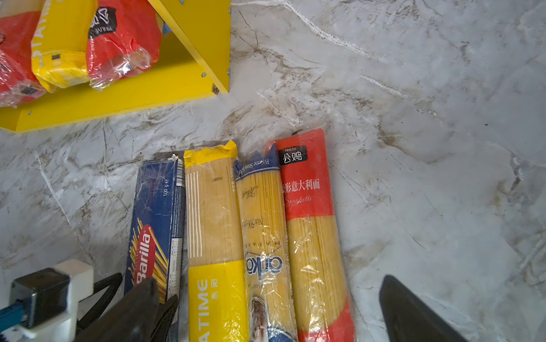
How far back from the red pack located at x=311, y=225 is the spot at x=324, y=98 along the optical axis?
About 0.067 m.

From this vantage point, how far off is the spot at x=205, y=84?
It's about 0.382 m away.

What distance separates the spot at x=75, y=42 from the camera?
0.234 m.

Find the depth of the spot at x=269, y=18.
Somewhere near 0.393 m.

